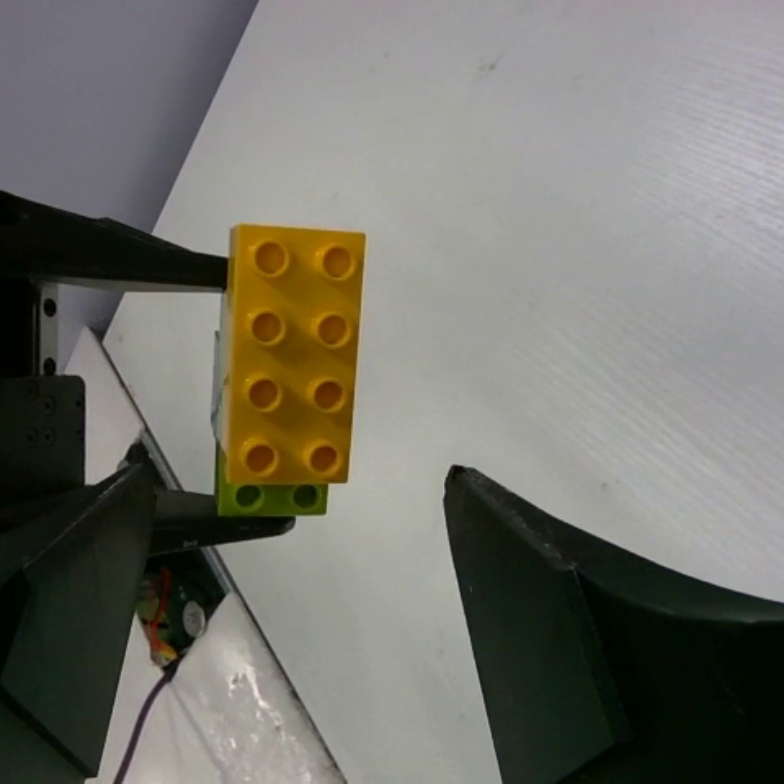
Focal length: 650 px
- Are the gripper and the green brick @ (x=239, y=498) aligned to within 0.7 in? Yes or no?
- No.
